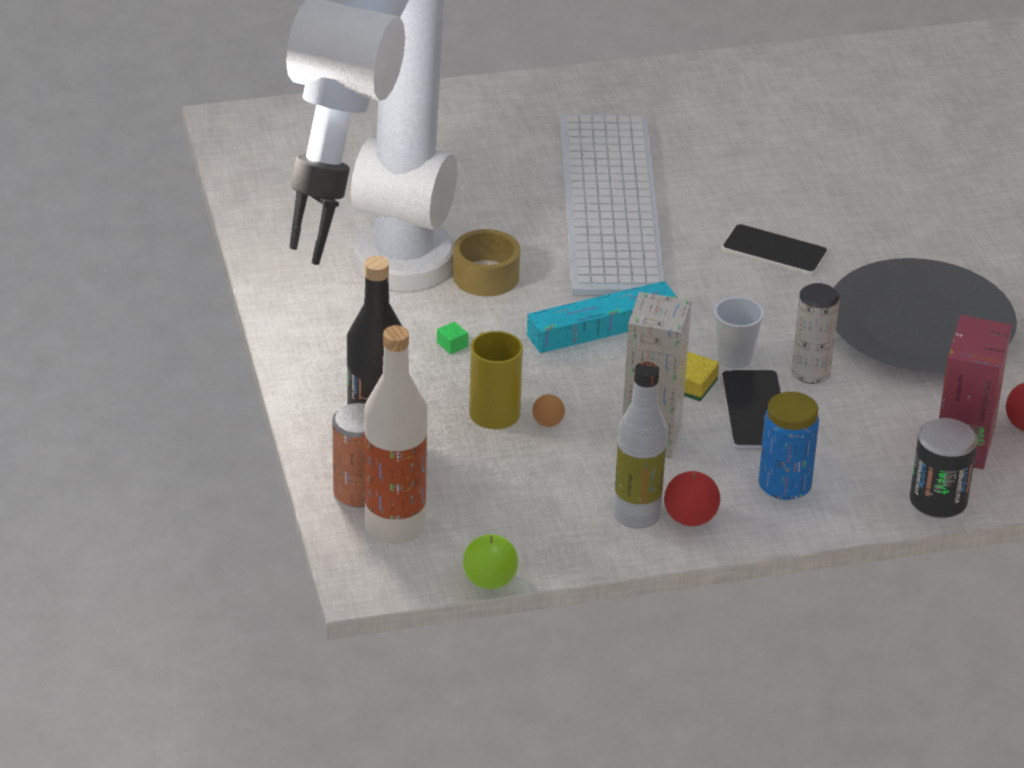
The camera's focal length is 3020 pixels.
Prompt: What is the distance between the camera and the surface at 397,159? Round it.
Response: 4.1 meters

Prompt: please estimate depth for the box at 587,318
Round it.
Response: 4.1 meters

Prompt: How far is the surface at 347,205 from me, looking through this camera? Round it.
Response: 4.3 meters

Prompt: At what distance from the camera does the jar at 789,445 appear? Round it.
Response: 3.8 meters

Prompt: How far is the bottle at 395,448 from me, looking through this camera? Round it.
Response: 3.7 meters

